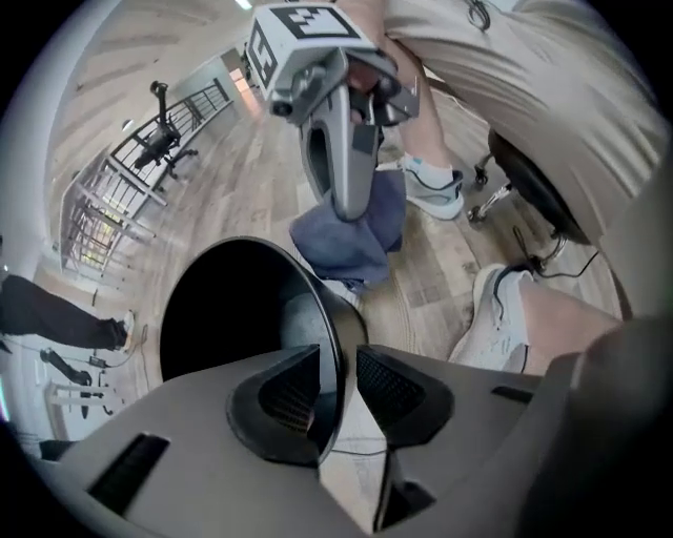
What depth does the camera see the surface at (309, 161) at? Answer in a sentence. The range from the camera to the surface at (309, 161) is 13.9 centimetres.
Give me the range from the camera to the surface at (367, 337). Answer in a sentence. As far as I can tell, the surface at (367, 337) is 30.4 centimetres from the camera.
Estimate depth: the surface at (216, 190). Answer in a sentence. The distance between the lens and the surface at (216, 190) is 66.9 centimetres.
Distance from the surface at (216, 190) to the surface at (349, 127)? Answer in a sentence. The distance separating the surface at (349, 127) and the surface at (216, 190) is roughly 93.3 centimetres.
